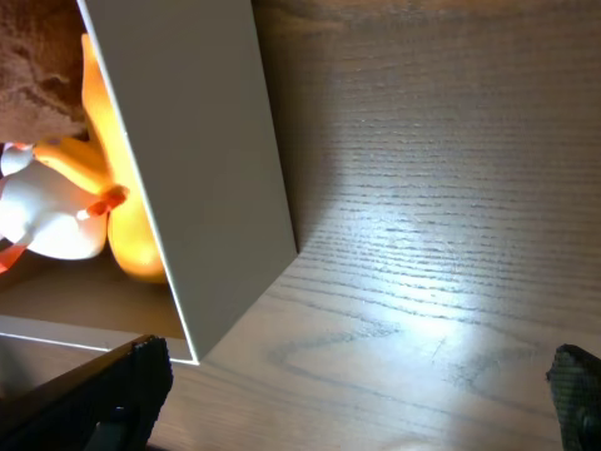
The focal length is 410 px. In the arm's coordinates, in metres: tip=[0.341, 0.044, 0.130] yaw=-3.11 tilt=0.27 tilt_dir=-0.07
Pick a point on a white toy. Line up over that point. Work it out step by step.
White toy: pixel (39, 202)
Going straight down, the gripper lands at: (428, 190)
Error right in the picture ≈ -0.176 m
Error up in the picture ≈ 0.004 m
Picture right, in the arm's axes = (cos(yaw), sin(yaw)) = (cos(-3.11), sin(-3.11)) = (-1.000, -0.032)
Picture up, in the arm's axes = (-sin(yaw), cos(yaw)) = (0.032, -1.000)
Move = error right × picture right + error up × picture up = -0.176 × (-1.000, -0.032) + 0.004 × (0.032, -1.000) = (0.176, 0.002) m
Goal = tip + move = (0.341, 0.044) + (0.176, 0.002) = (0.517, 0.046) m
Length of the move = √(0.176² + 0.002²) = 0.176 m
Lined up already (within 0.02 m)? 0.176 ≥ 0.02, so no
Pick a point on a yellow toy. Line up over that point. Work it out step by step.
Yellow toy: pixel (103, 176)
Going straight down, the gripper lands at: (428, 190)
Error right in the picture ≈ -0.151 m
Error up in the picture ≈ 0.014 m
Picture right, in the arm's axes = (cos(yaw), sin(yaw)) = (cos(-3.11), sin(-3.11)) = (-1.000, -0.032)
Picture up, in the arm's axes = (-sin(yaw), cos(yaw)) = (0.032, -1.000)
Move = error right × picture right + error up × picture up = -0.151 × (-1.000, -0.032) + 0.014 × (0.032, -1.000) = (0.151, -0.009) m
Goal = tip + move = (0.341, 0.044) + (0.151, -0.009) = (0.492, 0.035) m
Length of the move = √(0.151² + (-0.009)²) = 0.151 m
Lined up already (within 0.02 m)? 0.151 ≥ 0.02, so no
